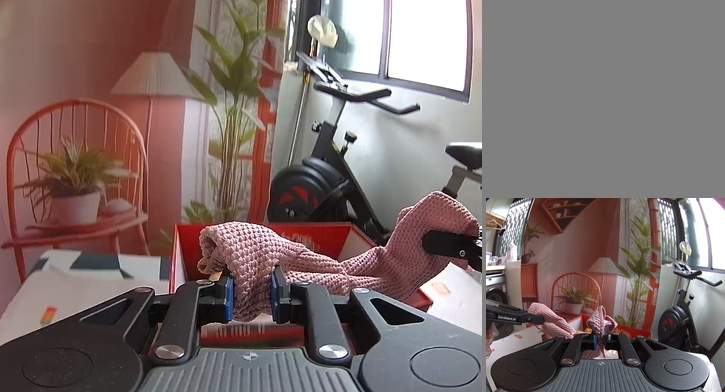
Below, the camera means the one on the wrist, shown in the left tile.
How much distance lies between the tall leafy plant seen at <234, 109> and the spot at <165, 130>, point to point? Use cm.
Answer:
~25.6 cm
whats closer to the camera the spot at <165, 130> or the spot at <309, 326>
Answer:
the spot at <309, 326>
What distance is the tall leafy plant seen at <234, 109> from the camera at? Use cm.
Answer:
~90.8 cm
